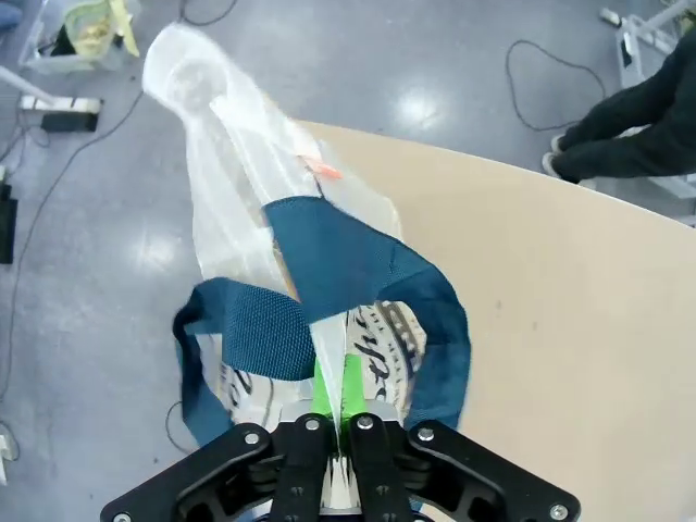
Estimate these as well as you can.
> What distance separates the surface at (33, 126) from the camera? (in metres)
Close to 1.361 metres.
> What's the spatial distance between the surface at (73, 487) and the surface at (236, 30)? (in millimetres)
About 2182 millimetres apart.
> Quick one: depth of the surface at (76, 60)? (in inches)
Its depth is about 48.4 inches.
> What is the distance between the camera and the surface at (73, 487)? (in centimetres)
Its depth is about 135.5 centimetres.
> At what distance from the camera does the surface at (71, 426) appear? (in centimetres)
About 136.8 centimetres.
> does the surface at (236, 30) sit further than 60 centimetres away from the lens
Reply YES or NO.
YES.
